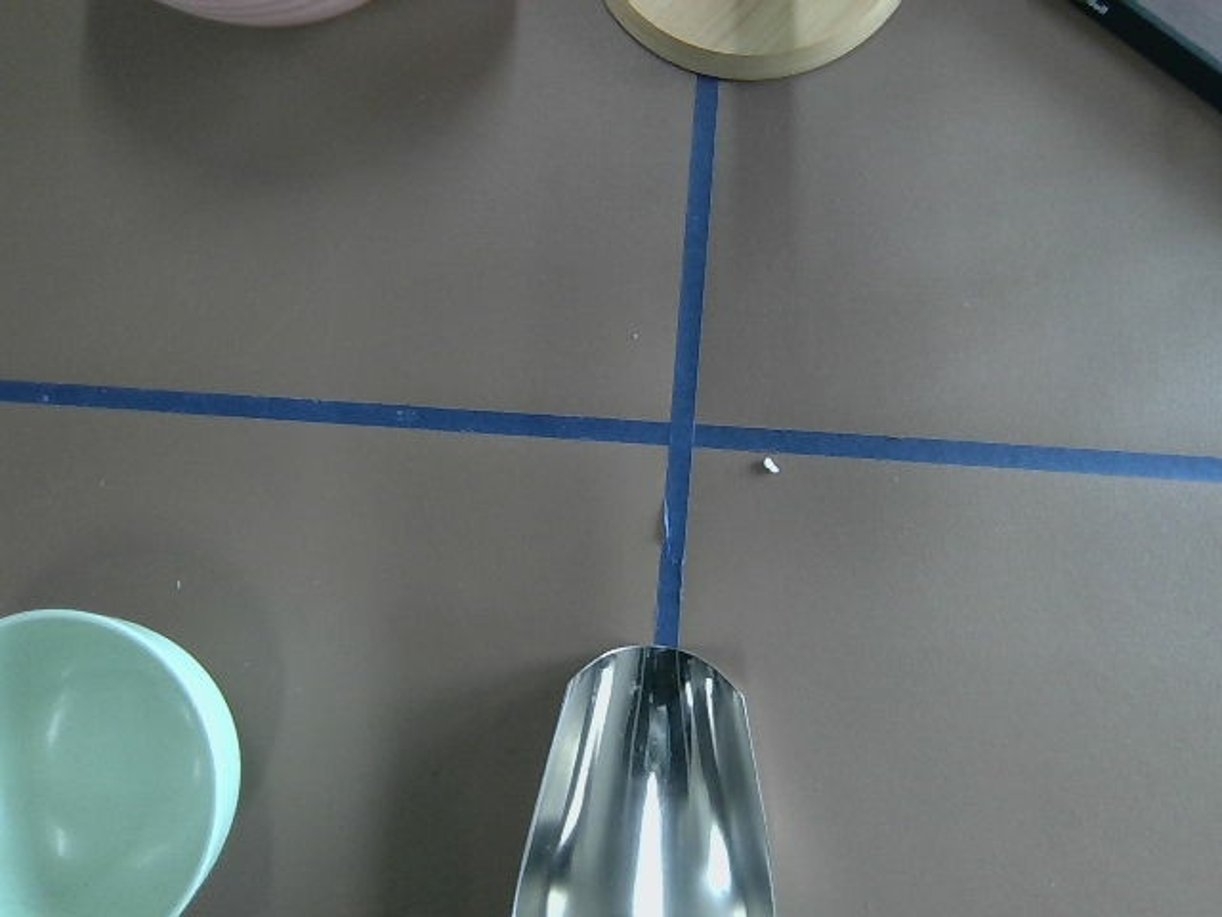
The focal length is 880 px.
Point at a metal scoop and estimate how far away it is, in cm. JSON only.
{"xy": [646, 830], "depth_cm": 33.8}
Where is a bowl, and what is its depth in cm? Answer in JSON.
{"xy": [121, 763], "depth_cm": 37.7}
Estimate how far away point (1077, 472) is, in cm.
36.3
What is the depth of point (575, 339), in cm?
38.3
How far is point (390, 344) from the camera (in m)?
0.389
